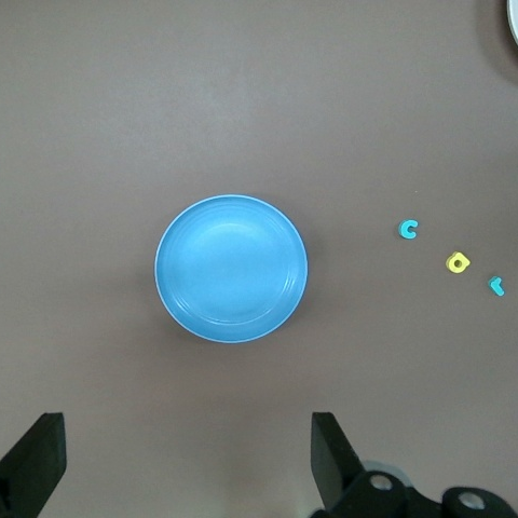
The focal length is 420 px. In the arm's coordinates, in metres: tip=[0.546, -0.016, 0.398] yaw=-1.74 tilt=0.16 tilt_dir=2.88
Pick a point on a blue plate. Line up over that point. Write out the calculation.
Blue plate: pixel (230, 259)
Going straight down, the gripper lands at: (211, 238)
Gap right in the picture ~ 0.023 m
Gap up in the picture ~ -0.029 m
Picture right, in the arm's axes = (cos(yaw), sin(yaw)) = (cos(-1.74), sin(-1.74)) = (-0.168, -0.986)
Picture up, in the arm's axes = (-sin(yaw), cos(yaw)) = (0.986, -0.168)
Move = gap right * picture right + gap up * picture up = 0.023 * (-0.168, -0.986) + (-0.029) * (0.986, -0.168) = (-0.032, -0.018) m
Target = tip + move = (0.546, -0.016) + (-0.032, -0.018) = (0.514, -0.034) m
Length of the move = sqrt((-0.032)**2 + (-0.018)**2) = 0.037 m
Lined up before the move (within 0.02 m)? 0.037 >= 0.02, so no
